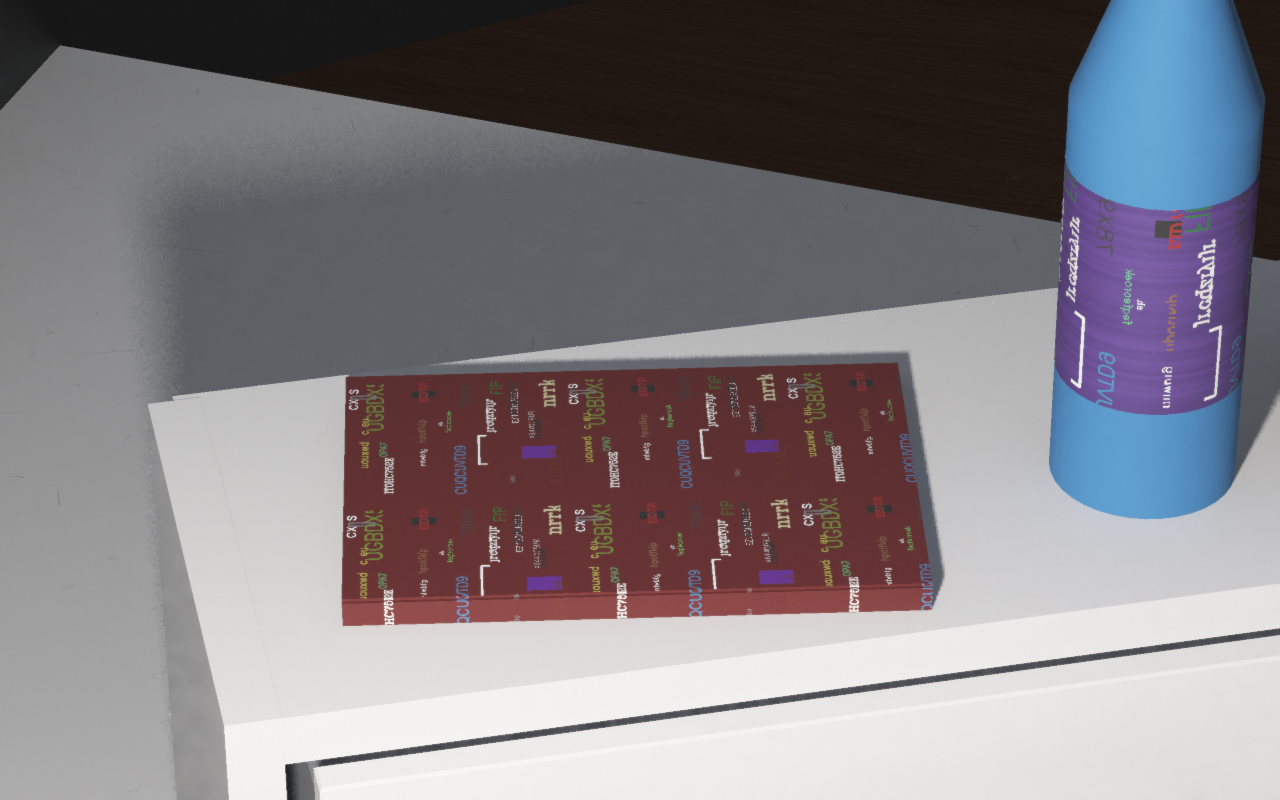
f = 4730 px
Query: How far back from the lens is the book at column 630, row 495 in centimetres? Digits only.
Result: 150
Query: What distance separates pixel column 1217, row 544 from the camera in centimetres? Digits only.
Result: 149
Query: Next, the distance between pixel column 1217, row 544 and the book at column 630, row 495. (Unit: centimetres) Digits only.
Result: 19
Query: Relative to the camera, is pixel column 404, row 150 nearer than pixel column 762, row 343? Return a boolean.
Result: False
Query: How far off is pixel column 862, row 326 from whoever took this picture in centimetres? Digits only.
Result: 160
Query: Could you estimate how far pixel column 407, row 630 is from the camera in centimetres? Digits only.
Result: 145
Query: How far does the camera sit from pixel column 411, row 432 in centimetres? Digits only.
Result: 153
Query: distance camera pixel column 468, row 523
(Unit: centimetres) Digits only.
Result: 148
